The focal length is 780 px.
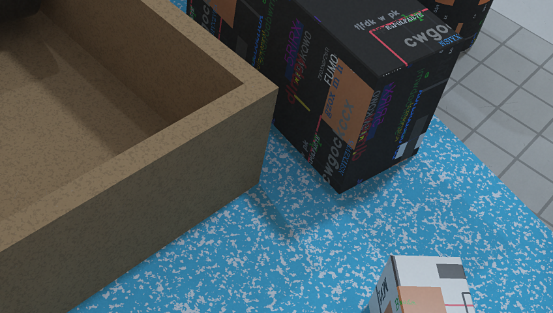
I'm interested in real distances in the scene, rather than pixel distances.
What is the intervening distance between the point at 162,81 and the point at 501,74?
24.8cm

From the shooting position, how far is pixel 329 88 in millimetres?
416

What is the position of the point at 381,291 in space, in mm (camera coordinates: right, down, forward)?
(51, 66, 379)

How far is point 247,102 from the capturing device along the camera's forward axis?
1.242ft

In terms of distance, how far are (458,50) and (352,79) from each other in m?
0.06

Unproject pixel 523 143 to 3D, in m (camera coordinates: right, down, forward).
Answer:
(0.160, -0.008, 0.505)

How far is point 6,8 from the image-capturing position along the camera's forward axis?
18.09 inches

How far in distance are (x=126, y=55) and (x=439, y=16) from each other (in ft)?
0.69

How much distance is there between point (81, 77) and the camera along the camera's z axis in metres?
0.47

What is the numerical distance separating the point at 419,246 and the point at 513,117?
0.14 meters

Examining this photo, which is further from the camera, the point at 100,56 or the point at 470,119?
the point at 470,119

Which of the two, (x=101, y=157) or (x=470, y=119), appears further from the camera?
(x=470, y=119)

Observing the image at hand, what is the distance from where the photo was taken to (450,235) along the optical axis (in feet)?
1.45

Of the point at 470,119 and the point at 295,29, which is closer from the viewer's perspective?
the point at 295,29

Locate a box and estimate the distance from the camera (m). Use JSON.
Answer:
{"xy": [342, 74], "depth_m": 0.402}

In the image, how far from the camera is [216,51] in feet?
1.31

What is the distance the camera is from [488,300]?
0.41 metres

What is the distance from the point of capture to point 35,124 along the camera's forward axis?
444 millimetres
